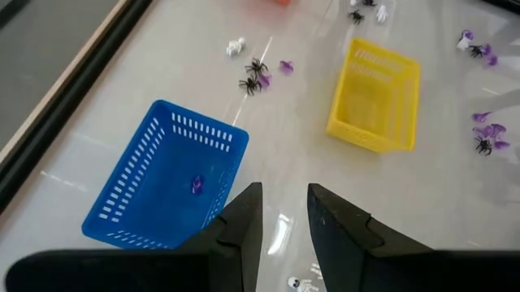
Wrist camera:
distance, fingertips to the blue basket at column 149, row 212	24.3 cm
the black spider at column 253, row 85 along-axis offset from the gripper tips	30.1 cm
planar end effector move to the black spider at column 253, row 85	2.4 cm to the left; 1.1 cm up
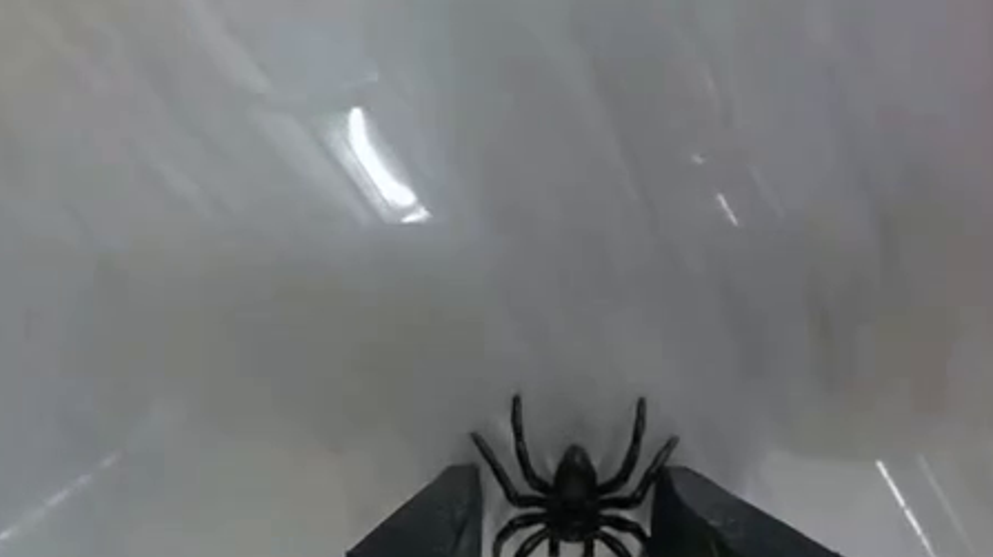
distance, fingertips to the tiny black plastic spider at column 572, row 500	0.7 cm
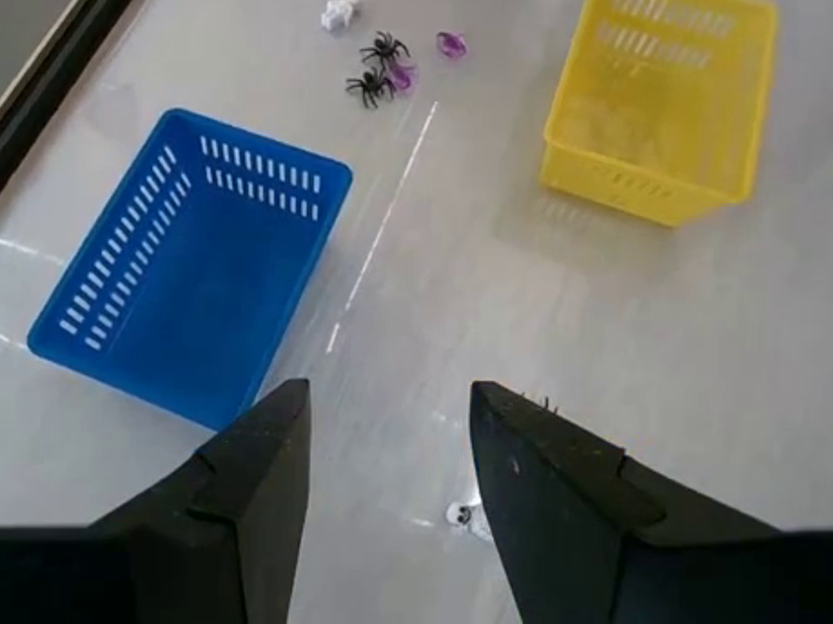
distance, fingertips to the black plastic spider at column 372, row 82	34.0 cm
